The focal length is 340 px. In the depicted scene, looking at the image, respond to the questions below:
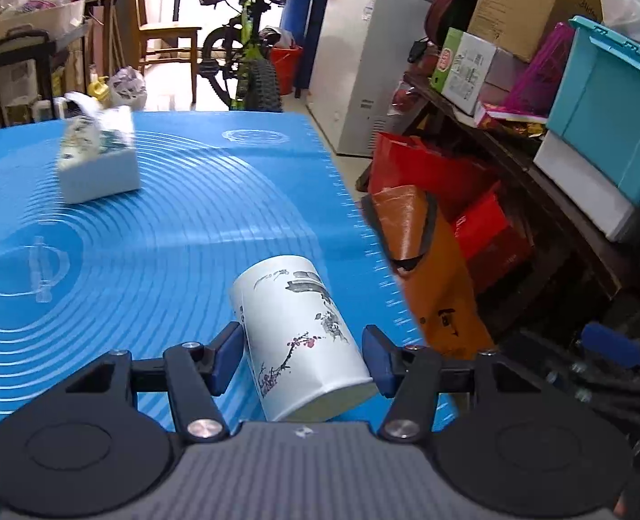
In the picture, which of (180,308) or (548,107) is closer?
(180,308)

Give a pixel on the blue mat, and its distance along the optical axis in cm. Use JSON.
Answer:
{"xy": [147, 236], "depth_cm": 26.7}

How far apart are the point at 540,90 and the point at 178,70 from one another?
2.10 meters

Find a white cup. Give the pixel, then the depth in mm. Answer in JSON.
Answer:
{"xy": [300, 335], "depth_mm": 135}

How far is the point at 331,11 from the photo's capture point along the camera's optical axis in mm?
1315

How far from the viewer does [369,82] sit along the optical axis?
1.16 m

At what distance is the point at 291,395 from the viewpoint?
0.387 ft

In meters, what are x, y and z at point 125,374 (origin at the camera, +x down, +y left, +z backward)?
(0.032, 0.053, -0.077)

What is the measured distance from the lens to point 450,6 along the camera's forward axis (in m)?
0.78

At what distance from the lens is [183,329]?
21.5 centimetres

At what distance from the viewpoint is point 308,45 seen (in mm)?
1611

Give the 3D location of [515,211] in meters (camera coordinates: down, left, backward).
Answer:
(-0.120, -0.499, -0.747)

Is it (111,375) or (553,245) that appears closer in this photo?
(111,375)

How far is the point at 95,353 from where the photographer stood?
7.20 inches

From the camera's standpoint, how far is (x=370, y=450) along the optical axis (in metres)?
0.06

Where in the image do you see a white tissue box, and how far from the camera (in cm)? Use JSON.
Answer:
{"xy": [98, 159], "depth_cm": 25.7}

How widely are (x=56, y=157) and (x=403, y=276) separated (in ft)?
1.85

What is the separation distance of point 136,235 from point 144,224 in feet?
0.05

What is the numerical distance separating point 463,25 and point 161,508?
47.30 inches
